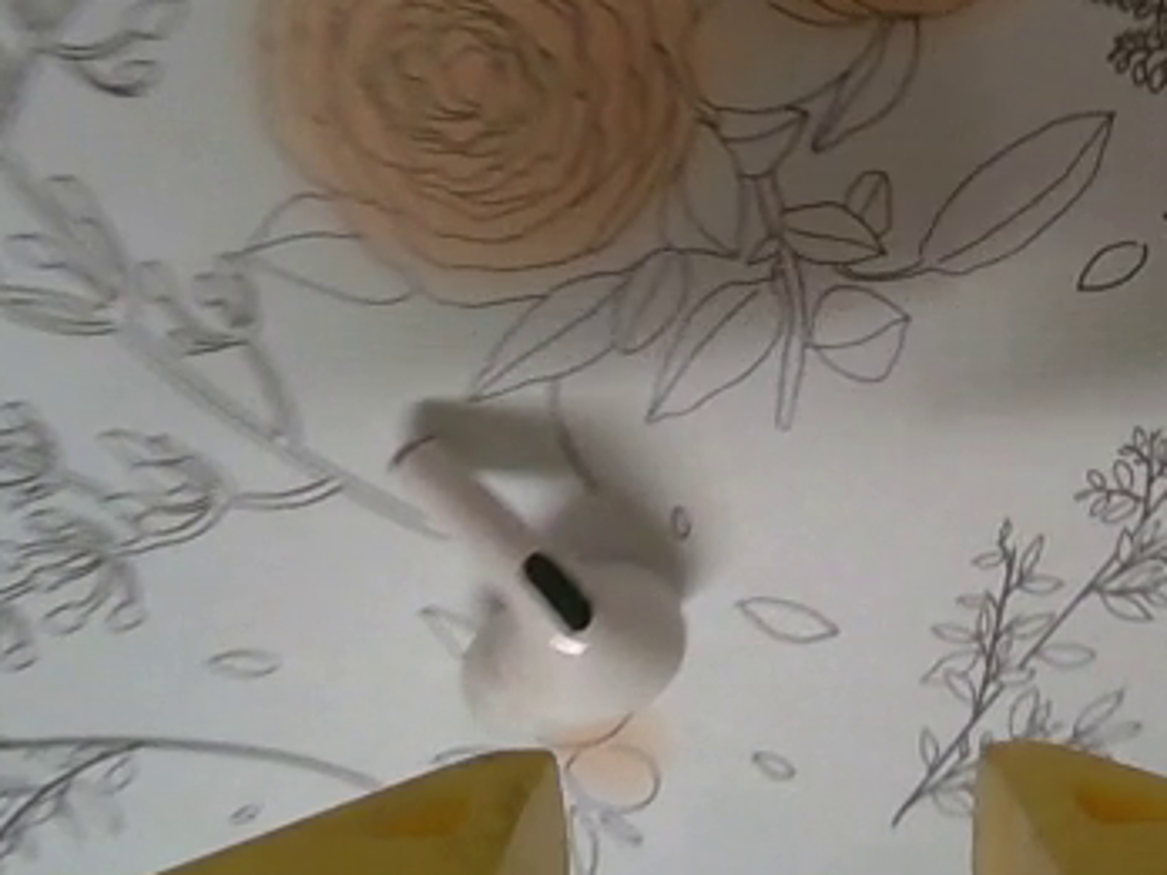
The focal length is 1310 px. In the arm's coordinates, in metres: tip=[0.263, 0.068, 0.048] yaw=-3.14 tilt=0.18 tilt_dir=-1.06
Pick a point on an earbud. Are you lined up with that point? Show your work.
Earbud: pixel (578, 645)
Going straight down, the gripper lands at: (797, 561)
Offset right in the image: about -0.021 m
Offset up in the image: about -0.006 m
Image right, in the arm's axes = (cos(yaw), sin(yaw)) = (cos(-3.14), sin(-3.14)) = (-1.000, -0.002)
Image up, in the arm's axes = (-sin(yaw), cos(yaw)) = (0.002, -1.000)
Move = offset right * image right + offset up * image up = -0.021 * (-1.000, -0.002) + (-0.006) * (0.002, -1.000) = (0.021, 0.006) m
Target = tip + move = (0.263, 0.068) + (0.021, 0.006) = (0.284, 0.074) m
Length of the move = sqrt(0.021^2 + 0.006^2) = 0.022 m
Lined up (within 0.02 m)? 0.022 >= 0.02, so no
